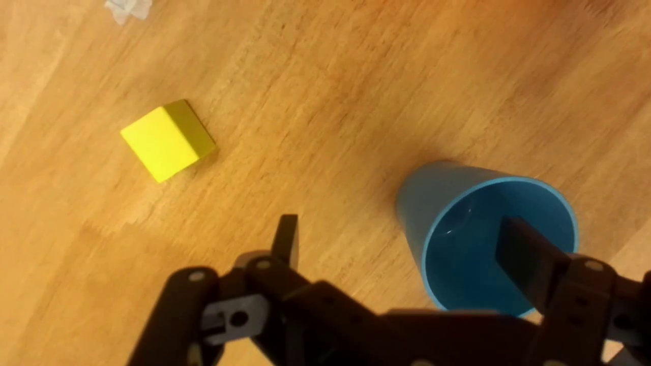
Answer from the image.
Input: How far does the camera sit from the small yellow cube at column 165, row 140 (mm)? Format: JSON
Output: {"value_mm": 203}
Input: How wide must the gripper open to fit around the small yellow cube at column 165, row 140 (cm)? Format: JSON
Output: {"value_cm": 4.1}
